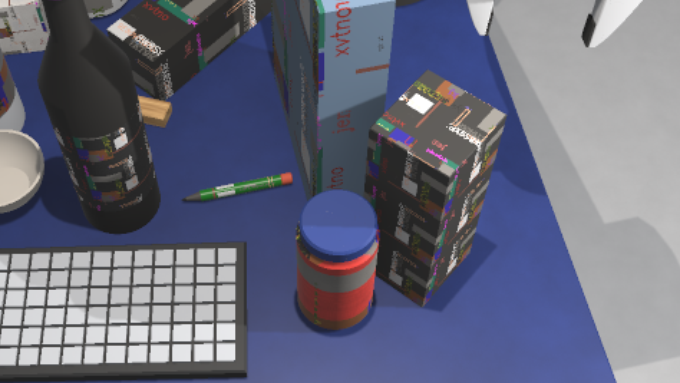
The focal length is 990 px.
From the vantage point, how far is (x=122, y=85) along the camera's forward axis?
77.5 centimetres

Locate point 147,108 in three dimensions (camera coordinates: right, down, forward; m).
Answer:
(-0.193, -0.084, 0.983)

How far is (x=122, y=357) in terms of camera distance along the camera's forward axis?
83.0cm

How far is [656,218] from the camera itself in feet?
6.510

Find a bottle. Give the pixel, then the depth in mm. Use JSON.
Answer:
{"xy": [93, 106], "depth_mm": 764}

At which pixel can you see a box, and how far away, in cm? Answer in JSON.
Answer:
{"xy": [327, 23], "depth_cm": 69.0}

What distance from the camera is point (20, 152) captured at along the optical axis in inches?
37.36

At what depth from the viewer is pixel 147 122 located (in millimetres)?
988

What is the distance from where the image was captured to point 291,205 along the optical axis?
3.087ft

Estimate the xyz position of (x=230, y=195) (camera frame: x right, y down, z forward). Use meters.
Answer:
(-0.105, 0.004, 0.942)

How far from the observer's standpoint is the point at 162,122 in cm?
98.1

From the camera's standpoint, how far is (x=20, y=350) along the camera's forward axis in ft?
2.724
